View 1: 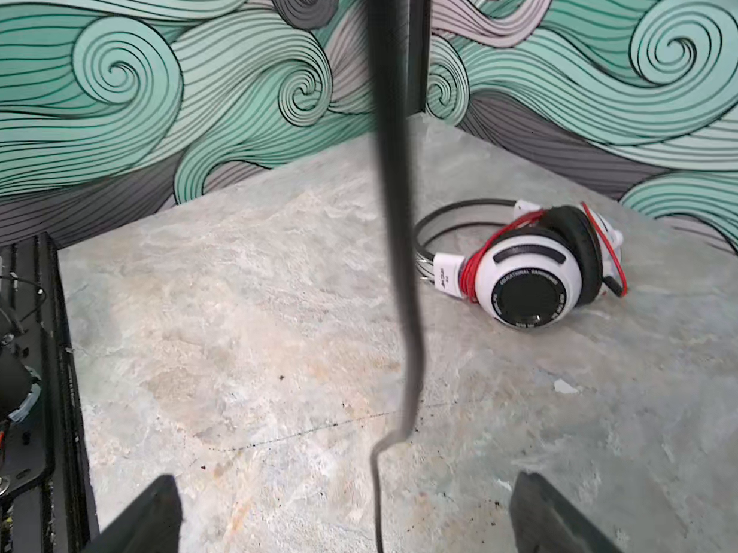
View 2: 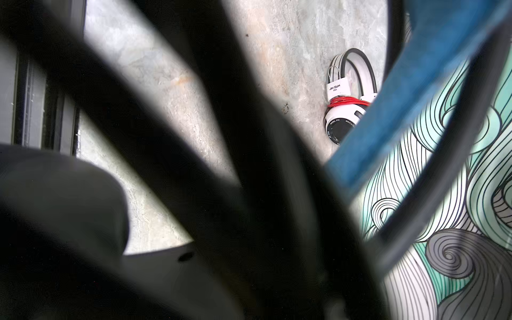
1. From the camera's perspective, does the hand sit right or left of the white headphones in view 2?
left
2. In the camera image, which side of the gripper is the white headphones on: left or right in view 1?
right
